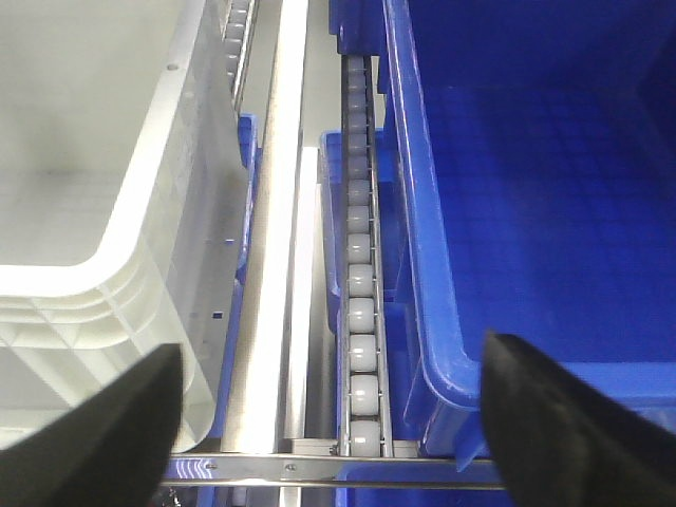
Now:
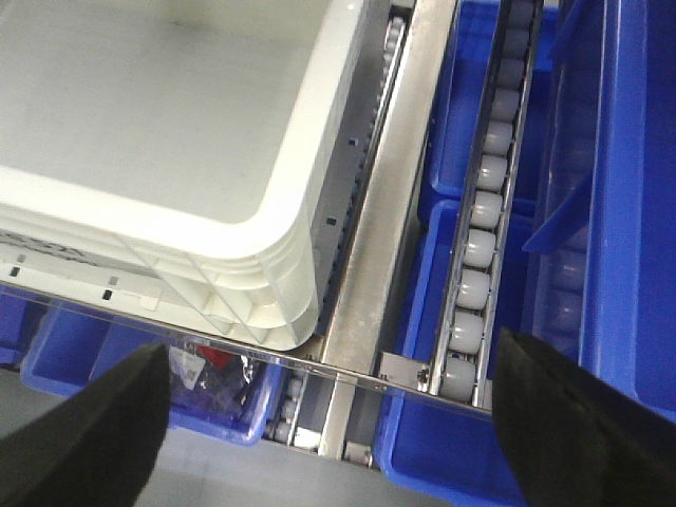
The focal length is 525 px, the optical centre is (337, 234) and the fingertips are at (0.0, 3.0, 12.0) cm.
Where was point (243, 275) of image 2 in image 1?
[95, 324]
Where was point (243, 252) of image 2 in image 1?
[85, 289]
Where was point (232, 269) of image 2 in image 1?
[81, 316]
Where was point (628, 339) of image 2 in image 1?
[453, 323]
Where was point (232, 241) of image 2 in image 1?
[74, 281]
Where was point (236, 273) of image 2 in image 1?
[86, 321]
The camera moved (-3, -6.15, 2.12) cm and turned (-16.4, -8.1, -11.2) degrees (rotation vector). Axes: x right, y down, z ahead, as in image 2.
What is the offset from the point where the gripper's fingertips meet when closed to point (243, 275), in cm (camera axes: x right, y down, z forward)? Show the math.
Match in image 1: (95, 324)
Lens distortion: small
Corrected for the turn = (95, 324) rotated by (16.4, 8.1, 11.2) degrees = (181, 133)
Parallax in y = 133 - 275 = -142 px
Pixels from centre = 133 - 234 = -101 px
Depth = (focal length * move down - pixels from centre * move ahead) / parallax = (525 * (-6.15) - (-101) * 2.12) / (-142) = (-3228.75 - (-214.12)) / (-142) = -3014.63 / (-142) = 21.2 cm
Right of the camera = (x - centre x) * depth / focal length = (243 - 337) * 21.2 / 525 = -3.8 cm
Down from the camera = (y - centre y) * depth / focal length = (275 - 234) * 21.2 / 525 = 1.7 cm
Offset = (right, down, depth) - fingertips = (-3.8, 1.7, 21.2) - (0.0, 3.0, 12.0) = (-3.8, -1.3, 9.2) cm
Between the fingers? no
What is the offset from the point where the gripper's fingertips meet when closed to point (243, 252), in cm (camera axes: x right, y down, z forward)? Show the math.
Match in image 1: (85, 289)
Lens distortion: small
Corrected for the turn = (85, 289) rotated by (16.4, 8.1, 11.2) degrees = (175, 98)
Parallax in y = 98 - 252 = -154 px
Pixels from centre = 98 - 234 = -136 px
Depth = (focal length * move down - pixels from centre * move ahead) / parallax = (525 * (-6.15) - (-136) * 2.12) / (-154) = (-3228.75 - (-288.32)) / (-154) = -2940.43 / (-154) = 19.1 cm
Right of the camera = (x - centre x) * depth / focal length = (243 - 337) * 19.1 / 525 = -3.4 cm
Down from the camera = (y - centre y) * depth / focal length = (252 - 234) * 19.1 / 525 = 0.7 cm
Offset = (right, down, depth) - fingertips = (-3.4, 0.7, 19.1) - (0.0, 3.0, 12.0) = (-3.4, -2.3, 7.1) cm
Between the fingers? no
